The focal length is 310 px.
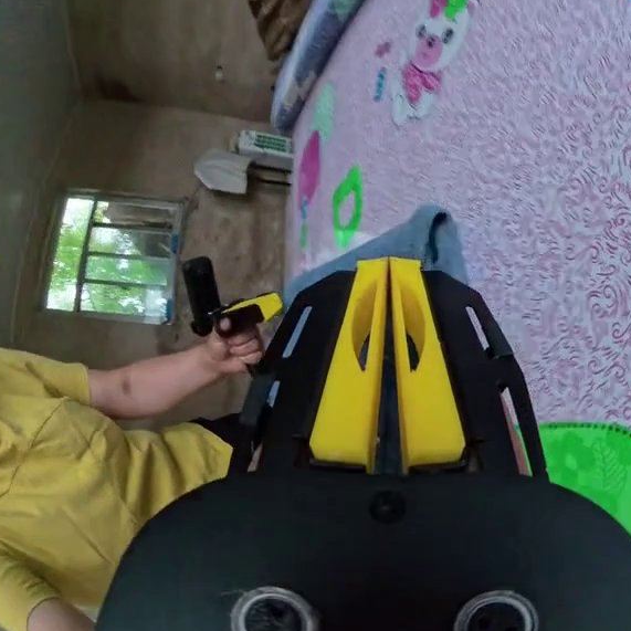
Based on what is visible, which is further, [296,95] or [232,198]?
[232,198]

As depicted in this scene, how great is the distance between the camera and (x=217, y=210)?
2491 millimetres

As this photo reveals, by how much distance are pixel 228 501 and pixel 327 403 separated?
0.031 metres

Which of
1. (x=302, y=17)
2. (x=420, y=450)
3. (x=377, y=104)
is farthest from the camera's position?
(x=302, y=17)

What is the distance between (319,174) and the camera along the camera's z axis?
44.2 centimetres

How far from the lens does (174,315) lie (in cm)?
236.5

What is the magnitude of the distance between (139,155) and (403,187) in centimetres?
295.3

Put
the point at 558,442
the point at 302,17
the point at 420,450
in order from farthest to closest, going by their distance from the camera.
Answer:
the point at 302,17
the point at 558,442
the point at 420,450

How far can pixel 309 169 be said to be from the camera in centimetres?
50.0

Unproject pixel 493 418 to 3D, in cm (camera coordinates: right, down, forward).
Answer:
(3.9, 2.5, 6.2)

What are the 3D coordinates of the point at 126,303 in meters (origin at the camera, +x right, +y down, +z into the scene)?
(-1.569, -0.050, 2.380)

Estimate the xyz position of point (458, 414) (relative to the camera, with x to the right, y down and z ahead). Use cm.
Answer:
(3.1, 2.4, 6.5)

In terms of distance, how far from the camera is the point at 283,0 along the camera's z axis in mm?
500

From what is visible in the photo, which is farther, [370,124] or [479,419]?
[370,124]

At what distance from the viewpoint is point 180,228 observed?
241.6 cm

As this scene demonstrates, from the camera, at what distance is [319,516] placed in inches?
1.95

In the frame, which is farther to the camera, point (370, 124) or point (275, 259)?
point (275, 259)

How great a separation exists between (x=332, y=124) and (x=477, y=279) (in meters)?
0.369

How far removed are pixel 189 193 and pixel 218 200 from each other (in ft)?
0.841

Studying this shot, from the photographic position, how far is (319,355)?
0.084 metres

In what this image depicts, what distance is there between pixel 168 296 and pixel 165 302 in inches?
2.88

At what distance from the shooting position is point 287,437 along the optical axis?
69 mm

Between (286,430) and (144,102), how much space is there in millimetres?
3434
